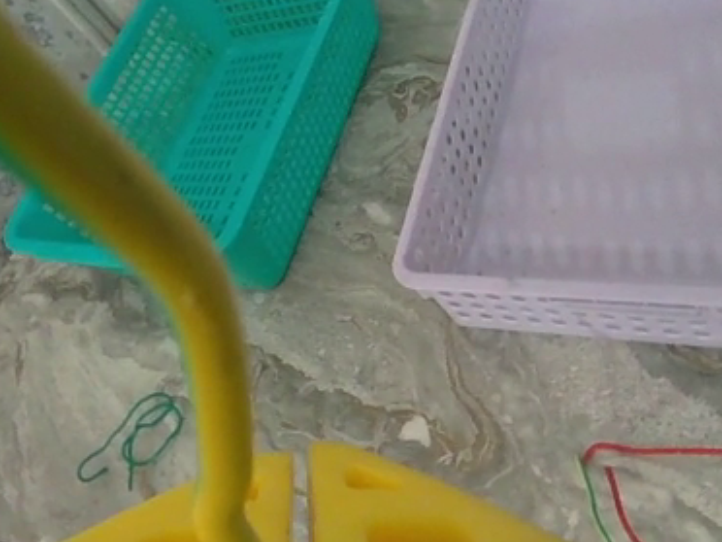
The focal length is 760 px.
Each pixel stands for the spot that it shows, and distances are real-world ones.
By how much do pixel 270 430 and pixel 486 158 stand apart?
0.802 ft

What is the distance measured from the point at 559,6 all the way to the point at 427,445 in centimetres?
36.5

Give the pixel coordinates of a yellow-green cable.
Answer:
[117,203]

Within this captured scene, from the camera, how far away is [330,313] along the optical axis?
0.561 m

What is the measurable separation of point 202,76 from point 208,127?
2.87 inches

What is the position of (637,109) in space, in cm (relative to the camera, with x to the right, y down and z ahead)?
(18.8, -11.1, 52.7)

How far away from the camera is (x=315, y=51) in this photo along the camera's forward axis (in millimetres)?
555

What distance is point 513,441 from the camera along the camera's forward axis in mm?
455

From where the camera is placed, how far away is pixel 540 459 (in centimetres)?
44.3

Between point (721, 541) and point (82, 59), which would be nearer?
point (721, 541)

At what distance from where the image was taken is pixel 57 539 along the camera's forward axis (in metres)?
0.566

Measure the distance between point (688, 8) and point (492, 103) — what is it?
0.508ft

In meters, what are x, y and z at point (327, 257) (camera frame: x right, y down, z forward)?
(-0.027, -0.011, 0.590)

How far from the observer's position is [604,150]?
522 millimetres

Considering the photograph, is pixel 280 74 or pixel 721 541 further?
pixel 280 74

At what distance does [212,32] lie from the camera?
0.775 metres

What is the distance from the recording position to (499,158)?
55.7 cm

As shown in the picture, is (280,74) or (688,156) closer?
(688,156)
